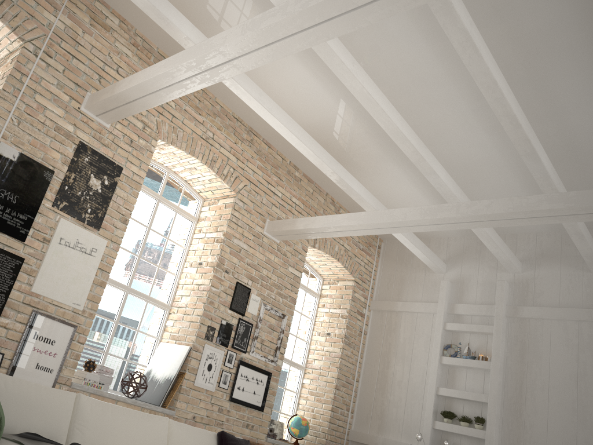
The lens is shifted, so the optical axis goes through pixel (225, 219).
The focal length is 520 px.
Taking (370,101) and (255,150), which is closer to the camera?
(370,101)

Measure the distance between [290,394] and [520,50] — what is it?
241 inches

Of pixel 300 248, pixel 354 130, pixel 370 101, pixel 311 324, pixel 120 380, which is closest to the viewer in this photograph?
pixel 370 101

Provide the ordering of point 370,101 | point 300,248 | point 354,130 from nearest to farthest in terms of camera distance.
point 370,101, point 354,130, point 300,248

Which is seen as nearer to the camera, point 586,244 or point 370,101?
point 370,101

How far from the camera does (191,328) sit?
255 inches

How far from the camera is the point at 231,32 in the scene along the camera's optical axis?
158 inches

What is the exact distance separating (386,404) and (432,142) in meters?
4.39

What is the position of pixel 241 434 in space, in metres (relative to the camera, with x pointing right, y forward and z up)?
(0.21, 6.79, -2.83)

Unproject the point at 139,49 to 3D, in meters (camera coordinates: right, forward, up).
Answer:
(-1.01, 6.09, 2.01)

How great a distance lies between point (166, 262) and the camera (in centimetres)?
701

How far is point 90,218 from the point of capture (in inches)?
215

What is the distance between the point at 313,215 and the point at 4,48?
16.6 feet

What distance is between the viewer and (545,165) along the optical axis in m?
5.31

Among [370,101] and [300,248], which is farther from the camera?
[300,248]

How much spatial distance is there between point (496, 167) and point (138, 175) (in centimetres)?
460

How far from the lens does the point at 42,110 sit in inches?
204

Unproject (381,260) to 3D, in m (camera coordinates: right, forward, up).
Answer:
(2.93, 9.65, -0.76)

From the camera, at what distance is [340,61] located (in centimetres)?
470

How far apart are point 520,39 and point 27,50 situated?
471 centimetres

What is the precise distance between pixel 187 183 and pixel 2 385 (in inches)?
170

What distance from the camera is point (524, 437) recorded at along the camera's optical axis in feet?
22.8

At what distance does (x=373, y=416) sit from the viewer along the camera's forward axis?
8.46 meters
